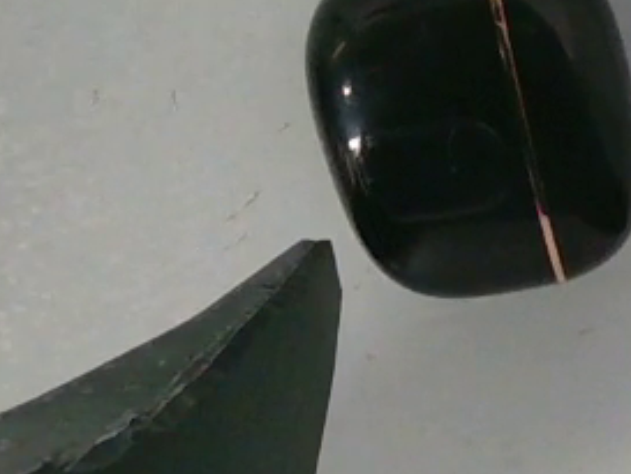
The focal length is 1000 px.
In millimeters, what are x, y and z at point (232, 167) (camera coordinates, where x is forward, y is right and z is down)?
(169, -13, -12)

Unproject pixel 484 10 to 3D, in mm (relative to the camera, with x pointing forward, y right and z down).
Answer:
(128, 22, -30)

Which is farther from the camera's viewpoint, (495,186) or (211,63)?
(211,63)

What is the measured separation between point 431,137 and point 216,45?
0.04 meters

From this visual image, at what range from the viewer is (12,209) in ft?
0.59

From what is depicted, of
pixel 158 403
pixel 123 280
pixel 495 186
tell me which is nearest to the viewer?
pixel 158 403

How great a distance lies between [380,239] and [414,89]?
24 mm

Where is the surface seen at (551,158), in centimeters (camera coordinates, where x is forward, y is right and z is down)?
(13.3, 3.2, -1.1)

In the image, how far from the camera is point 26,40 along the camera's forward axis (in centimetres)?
16.3

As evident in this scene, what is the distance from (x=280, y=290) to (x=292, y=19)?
51 mm

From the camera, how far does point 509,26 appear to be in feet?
0.42

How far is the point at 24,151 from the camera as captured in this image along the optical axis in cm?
17.4

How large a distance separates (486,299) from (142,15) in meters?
0.07

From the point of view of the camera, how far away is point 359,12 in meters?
0.13

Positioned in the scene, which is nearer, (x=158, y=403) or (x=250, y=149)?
(x=158, y=403)

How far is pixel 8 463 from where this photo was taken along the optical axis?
7.2cm

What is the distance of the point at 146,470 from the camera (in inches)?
3.12

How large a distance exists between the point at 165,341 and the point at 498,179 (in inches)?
2.03

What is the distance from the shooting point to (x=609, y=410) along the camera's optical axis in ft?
0.60

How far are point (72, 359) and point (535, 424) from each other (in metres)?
0.09

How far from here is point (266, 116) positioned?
0.16m

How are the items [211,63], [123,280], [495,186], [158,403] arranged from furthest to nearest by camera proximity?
1. [123,280]
2. [211,63]
3. [495,186]
4. [158,403]
